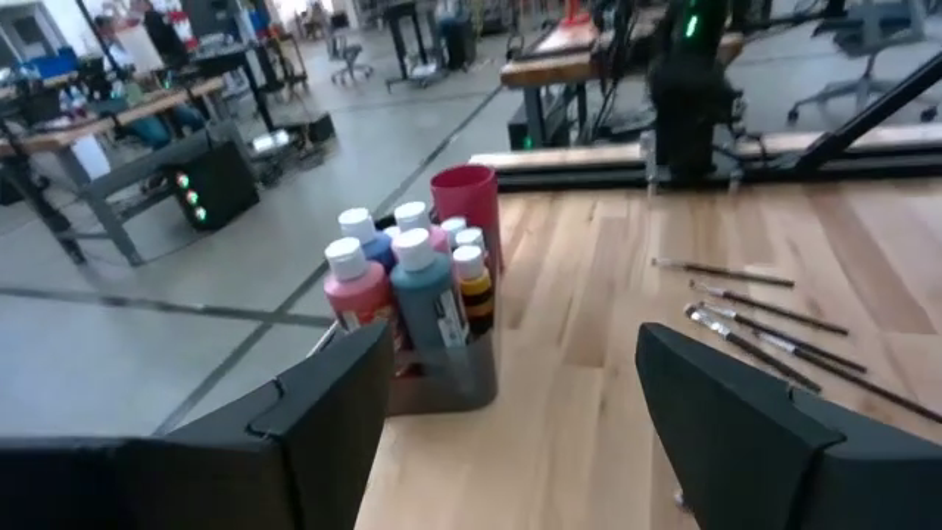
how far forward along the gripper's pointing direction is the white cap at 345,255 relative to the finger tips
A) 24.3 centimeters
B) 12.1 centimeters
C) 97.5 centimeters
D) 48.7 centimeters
A
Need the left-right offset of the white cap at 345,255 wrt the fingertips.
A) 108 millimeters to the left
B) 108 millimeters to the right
A
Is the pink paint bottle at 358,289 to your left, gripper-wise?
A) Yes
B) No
A
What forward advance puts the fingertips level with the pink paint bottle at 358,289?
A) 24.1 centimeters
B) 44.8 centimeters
A
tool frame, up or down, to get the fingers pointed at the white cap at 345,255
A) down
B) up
A
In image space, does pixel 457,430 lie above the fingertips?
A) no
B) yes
A
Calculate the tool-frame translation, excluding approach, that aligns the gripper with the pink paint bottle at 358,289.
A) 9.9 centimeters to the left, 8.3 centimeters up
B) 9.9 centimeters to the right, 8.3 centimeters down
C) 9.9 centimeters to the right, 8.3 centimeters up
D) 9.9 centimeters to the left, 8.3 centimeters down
D
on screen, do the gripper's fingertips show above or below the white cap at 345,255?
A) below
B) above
A
